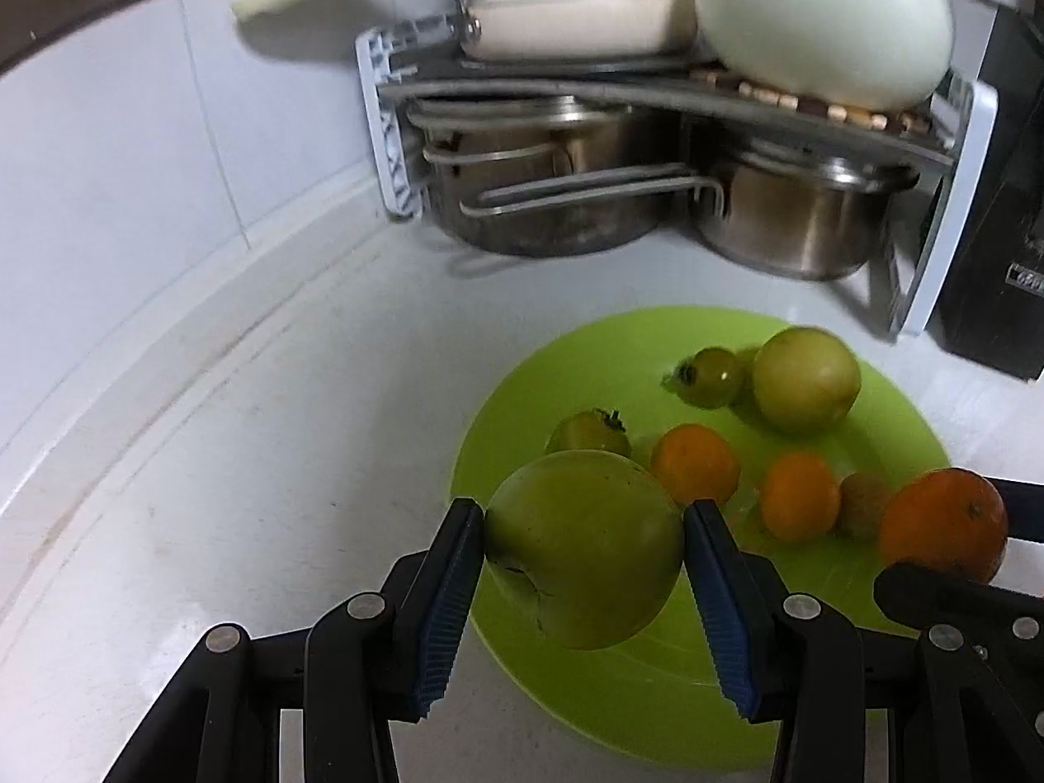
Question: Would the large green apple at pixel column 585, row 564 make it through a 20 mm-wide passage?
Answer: No

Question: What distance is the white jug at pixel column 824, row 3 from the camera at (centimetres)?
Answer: Somewhere near 16.9 cm.

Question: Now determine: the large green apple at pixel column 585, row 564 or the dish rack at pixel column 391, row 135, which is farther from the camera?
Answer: The dish rack is the more distant one.

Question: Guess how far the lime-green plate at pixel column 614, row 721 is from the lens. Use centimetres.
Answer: The depth is 13.1 cm.

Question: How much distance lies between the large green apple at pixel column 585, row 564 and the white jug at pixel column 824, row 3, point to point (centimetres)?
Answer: roughly 25.1 cm

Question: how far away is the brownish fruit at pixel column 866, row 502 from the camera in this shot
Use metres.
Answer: 0.174 m or so.

